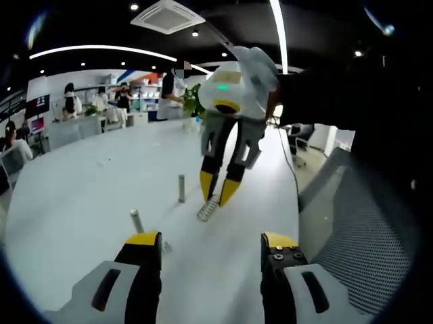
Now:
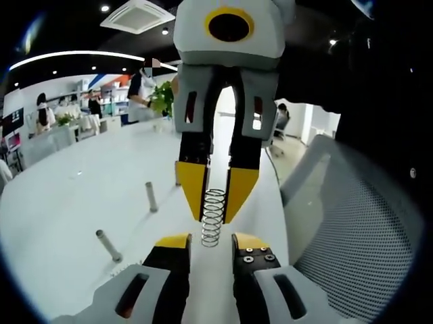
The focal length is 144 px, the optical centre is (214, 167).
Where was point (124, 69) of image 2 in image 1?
[153, 67]
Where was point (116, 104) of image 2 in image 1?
[144, 101]
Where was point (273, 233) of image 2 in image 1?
[287, 233]
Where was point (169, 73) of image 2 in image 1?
[201, 74]
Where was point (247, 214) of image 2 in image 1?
[266, 214]
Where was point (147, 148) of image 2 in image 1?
[176, 146]
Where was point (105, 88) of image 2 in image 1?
[134, 83]
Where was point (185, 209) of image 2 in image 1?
hidden
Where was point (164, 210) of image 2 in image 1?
[191, 202]
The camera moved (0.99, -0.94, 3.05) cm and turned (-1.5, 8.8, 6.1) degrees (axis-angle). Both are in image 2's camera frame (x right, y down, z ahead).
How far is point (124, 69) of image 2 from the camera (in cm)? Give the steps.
Same point in image 1: (153, 67)
Lens distortion: too large to triangulate
Depth by eye ≈ 335.3 cm
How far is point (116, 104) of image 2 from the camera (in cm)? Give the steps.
Same point in image 1: (144, 101)
Lens distortion: too large to triangulate
Depth by eye ≈ 318.6 cm
